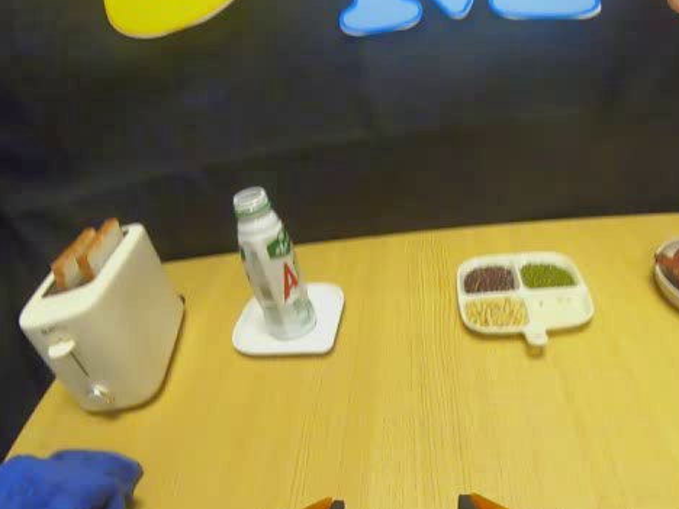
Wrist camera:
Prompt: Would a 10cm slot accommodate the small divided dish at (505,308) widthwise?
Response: No.

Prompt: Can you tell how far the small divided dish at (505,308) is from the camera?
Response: 50.9cm.

